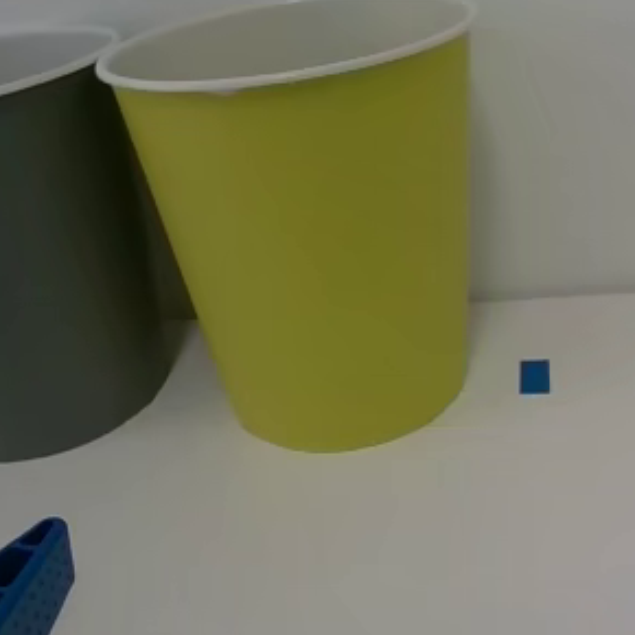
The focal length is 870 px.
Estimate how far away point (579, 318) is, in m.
0.600
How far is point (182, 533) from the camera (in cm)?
47.8
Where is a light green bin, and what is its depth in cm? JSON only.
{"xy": [325, 244], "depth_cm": 44.3}
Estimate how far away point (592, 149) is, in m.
0.573
